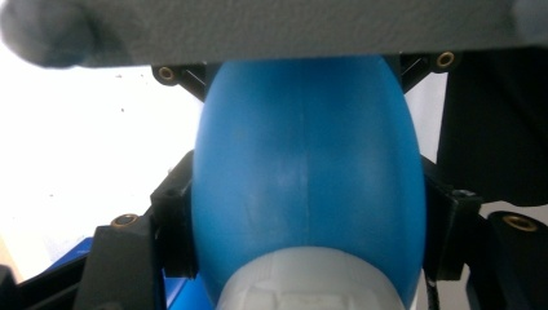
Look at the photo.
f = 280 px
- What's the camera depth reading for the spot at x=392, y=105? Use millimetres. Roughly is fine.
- 65 mm
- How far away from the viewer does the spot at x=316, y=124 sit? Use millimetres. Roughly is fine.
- 63 mm
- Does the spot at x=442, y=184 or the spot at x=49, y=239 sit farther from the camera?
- The spot at x=49, y=239
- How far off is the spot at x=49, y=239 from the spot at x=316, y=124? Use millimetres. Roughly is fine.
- 420 mm
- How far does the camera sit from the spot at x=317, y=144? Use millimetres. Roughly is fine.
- 62 mm
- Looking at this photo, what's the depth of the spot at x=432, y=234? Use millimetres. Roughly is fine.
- 77 mm
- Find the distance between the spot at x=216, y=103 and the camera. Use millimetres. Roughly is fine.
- 70 mm
